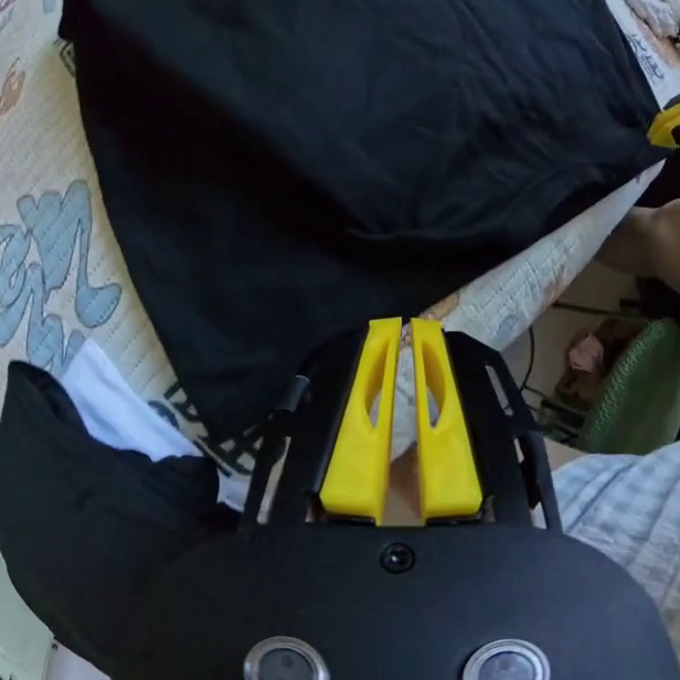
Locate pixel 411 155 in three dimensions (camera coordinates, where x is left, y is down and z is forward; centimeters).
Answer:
(-4.6, -13.1, 19.2)

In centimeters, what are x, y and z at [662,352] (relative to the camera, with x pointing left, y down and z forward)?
(-48.1, 3.2, 30.2)

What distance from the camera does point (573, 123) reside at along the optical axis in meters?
0.204

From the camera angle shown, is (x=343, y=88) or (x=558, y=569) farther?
(x=343, y=88)

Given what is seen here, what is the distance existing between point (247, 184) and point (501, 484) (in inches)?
8.16

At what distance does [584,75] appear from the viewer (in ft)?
0.629

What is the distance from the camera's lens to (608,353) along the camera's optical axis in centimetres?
86.7

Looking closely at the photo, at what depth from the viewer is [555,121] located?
202mm

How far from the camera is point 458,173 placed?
0.660 feet

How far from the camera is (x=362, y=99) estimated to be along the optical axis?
0.179 m

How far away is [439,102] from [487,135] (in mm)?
49

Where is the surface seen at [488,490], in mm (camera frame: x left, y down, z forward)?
(-32, 35, 60)

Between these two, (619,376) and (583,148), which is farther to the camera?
(619,376)

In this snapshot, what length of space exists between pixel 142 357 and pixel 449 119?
11.21 inches

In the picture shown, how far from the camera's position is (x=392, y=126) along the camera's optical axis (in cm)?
18.6

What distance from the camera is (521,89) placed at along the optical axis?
0.615ft

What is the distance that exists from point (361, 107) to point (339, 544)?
236 millimetres

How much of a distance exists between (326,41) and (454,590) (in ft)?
0.949

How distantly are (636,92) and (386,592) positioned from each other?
0.562m

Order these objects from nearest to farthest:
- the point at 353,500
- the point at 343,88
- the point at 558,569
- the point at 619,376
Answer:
the point at 558,569, the point at 353,500, the point at 343,88, the point at 619,376

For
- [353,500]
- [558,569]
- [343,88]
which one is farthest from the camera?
[343,88]

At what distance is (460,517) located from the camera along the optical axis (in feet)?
0.196

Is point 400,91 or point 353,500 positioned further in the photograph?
point 400,91
